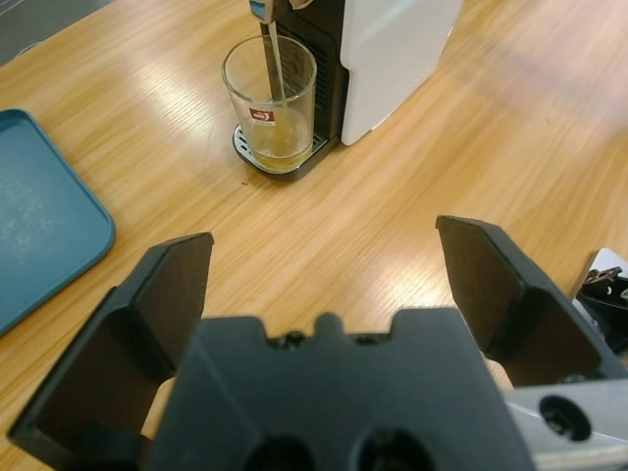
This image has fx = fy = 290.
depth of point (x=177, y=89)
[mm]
It's 352mm away.

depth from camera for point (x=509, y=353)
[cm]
Maybe 8.2cm.

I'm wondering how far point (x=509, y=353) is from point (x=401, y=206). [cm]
I get 24.5cm.

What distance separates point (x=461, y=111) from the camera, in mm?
Approximately 361mm.

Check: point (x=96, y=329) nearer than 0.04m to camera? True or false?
False.

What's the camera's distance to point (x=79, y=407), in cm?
Its depth is about 5.9cm.

